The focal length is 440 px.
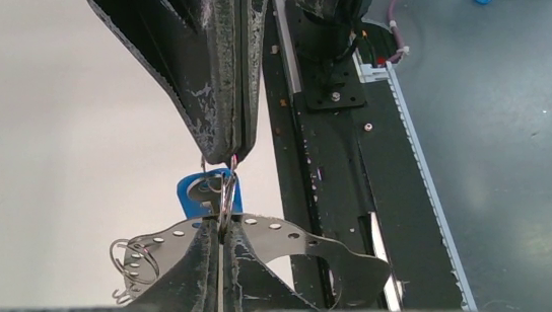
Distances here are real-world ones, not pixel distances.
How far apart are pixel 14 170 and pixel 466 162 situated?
0.508m

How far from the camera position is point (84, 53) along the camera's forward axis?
1.881 ft

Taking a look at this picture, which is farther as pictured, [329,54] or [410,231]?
[329,54]

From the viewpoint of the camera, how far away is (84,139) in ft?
1.641

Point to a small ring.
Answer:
(228, 195)

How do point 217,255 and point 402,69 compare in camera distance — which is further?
point 402,69

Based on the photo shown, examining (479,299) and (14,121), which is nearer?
(479,299)

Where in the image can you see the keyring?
[302,238]

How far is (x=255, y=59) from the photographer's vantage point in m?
0.125

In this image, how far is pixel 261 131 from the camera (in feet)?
1.698

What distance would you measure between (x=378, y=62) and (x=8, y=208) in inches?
18.70

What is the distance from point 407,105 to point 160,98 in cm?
29.8

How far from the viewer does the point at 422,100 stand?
1.789 feet

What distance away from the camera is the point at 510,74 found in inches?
22.55

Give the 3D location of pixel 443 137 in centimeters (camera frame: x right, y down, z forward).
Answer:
(18.7, -2.0, 51.7)

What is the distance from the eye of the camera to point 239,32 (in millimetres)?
121

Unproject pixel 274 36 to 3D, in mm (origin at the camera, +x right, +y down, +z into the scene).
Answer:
(-4, -165, 618)

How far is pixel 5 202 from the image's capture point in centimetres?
45.0

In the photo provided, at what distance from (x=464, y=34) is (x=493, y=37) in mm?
37
